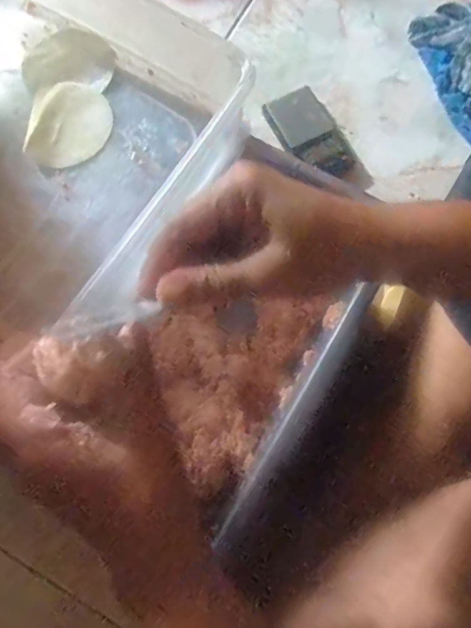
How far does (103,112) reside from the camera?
0.374m

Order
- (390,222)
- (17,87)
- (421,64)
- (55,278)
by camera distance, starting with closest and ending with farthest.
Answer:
(390,222) < (55,278) < (17,87) < (421,64)

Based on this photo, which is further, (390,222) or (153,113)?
(153,113)

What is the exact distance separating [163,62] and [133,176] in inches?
4.14

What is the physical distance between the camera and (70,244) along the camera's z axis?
356 mm

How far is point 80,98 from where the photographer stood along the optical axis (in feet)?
1.234

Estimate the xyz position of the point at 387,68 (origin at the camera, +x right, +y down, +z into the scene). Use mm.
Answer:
(174, -281, 535)

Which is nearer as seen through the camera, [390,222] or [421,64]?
[390,222]

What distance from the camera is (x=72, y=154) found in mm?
367

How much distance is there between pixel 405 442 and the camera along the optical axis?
1.147 feet

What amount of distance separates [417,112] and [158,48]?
0.989 ft

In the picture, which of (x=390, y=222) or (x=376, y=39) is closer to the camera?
(x=390, y=222)

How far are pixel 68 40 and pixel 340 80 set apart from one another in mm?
294

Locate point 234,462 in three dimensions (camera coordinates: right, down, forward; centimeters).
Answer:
(-0.1, 11.1, 34.8)

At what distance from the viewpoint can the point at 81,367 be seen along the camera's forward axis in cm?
19.9

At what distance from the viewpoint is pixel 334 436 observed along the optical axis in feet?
1.180

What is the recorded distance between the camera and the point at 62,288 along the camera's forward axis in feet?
1.131

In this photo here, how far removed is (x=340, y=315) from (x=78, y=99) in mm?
269

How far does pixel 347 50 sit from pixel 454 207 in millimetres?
376

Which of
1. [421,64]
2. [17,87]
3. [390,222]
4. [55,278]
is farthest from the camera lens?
[421,64]

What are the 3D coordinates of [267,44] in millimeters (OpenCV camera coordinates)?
(38, -319, 552)

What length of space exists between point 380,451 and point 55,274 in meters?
0.276

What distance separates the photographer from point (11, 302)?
1.114ft
